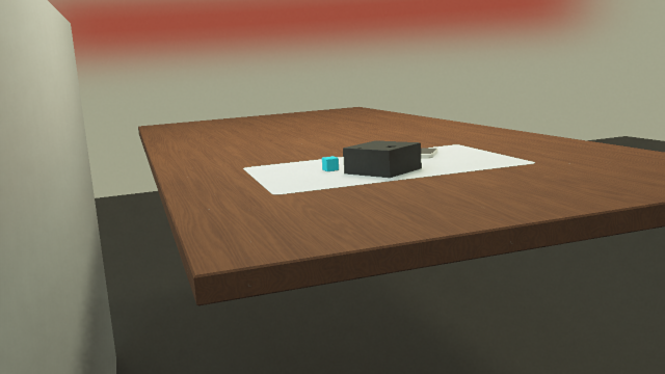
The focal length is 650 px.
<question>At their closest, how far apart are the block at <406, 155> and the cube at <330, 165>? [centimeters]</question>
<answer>2.8</answer>
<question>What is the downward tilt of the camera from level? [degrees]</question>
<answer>11</answer>
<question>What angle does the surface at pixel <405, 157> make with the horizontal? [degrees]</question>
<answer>90</answer>
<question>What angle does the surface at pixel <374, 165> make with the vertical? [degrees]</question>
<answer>0</answer>
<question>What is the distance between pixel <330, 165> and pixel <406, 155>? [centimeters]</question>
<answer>13.3</answer>
